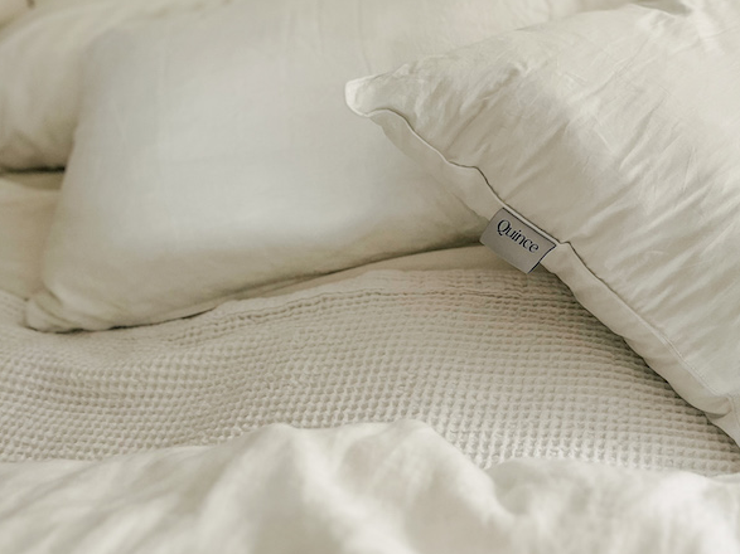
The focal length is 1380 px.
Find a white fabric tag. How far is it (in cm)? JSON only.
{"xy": [516, 241], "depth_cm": 106.2}
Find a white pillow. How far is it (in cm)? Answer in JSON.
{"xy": [721, 186], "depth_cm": 101.6}
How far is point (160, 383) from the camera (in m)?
1.098
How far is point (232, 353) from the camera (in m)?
1.120
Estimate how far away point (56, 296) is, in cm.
118.3
